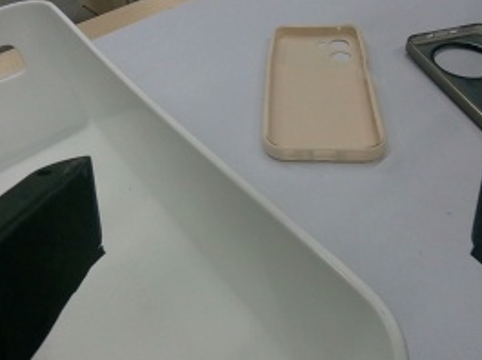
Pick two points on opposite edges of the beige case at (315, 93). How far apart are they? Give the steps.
Actual size ~ 8.4 cm
Opposite edges: (266, 93), (375, 93)
Size in the image = 375 - 266 = 109 px
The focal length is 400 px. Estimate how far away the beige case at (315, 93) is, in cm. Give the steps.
Distance from the camera = focal length * actual size / size in the image = 400 * 8.4 / 109 = 30.8 cm
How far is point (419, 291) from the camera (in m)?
0.193
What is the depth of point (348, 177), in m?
0.250
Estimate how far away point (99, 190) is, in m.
0.250
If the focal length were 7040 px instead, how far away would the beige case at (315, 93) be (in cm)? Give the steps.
Distance from the camera = focal length * actual size / size in the image = 7040 * 8.4 / 109 = 542.5 cm
